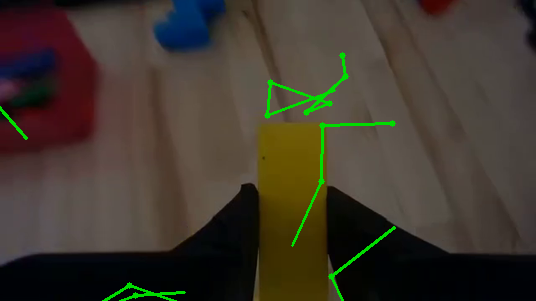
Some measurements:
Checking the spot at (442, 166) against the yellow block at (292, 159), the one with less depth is the yellow block at (292, 159).
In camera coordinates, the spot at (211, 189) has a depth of 27 cm.
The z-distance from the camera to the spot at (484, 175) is 27 cm.
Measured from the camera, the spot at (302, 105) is 30 cm away.
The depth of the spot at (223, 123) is 29 cm.
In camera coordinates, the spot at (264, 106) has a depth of 30 cm.
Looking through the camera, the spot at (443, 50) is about 33 cm away.
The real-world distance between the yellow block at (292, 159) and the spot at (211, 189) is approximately 18 cm.
